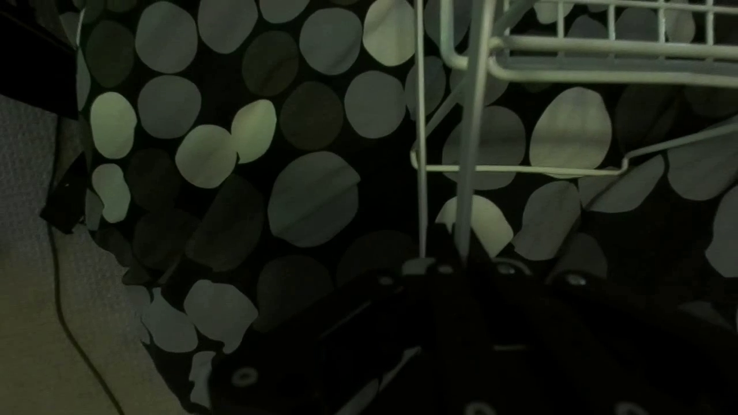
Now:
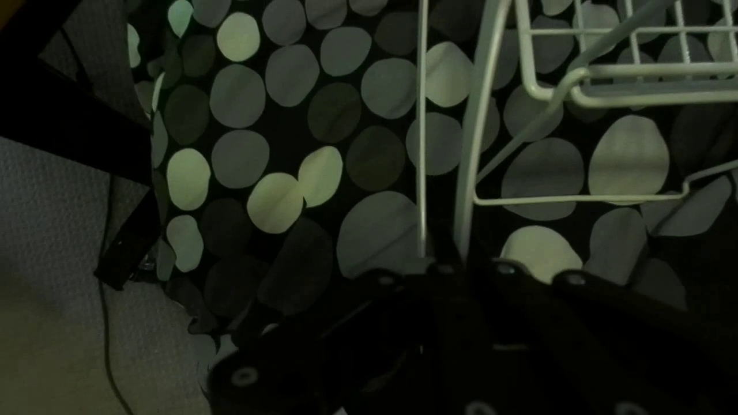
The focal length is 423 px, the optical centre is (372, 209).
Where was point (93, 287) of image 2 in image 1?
[42, 228]
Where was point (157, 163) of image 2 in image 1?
[81, 106]
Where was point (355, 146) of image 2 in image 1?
[291, 101]
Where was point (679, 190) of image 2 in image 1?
[618, 166]
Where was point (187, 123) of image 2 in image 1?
[110, 63]
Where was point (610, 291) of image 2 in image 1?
on the gripper
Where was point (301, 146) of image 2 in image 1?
[234, 98]
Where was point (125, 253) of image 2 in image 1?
[74, 196]
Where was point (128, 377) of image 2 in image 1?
[81, 320]
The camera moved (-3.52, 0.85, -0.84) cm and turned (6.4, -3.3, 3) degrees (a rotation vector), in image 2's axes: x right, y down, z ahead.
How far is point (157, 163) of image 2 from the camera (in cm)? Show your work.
Match in image 1: (81, 106)
Lens distortion: small
Without the rotation = (81, 106) rotated by (-6.4, 3.3, -3) degrees = (117, 172)
Disparity in x = 117 - 157 = -40 px
Pixels from centre = 117 - 372 = -255 px
Depth = (focal length * move right - pixels from centre * move ahead) / disparity = (423 * (-3.52) - (-255) * (-0.84)) / (-40) = (-1488.96 - 214.2) / (-40) = -1703.16 / (-40) = 42.6 cm
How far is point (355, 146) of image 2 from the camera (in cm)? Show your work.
Match in image 1: (291, 101)
Lens distortion: small
Without the rotation = (291, 101) rotated by (-6.4, 3.3, -3) degrees = (313, 154)
Disparity in x = 313 - 355 = -42 px
Pixels from centre = 313 - 372 = -59 px
Depth = (focal length * move right - pixels from centre * move ahead) / disparity = (423 * (-3.52) - (-59) * (-0.84)) / (-42) = (-1488.96 - 49.56) / (-42) = -1538.52 / (-42) = 36.6 cm
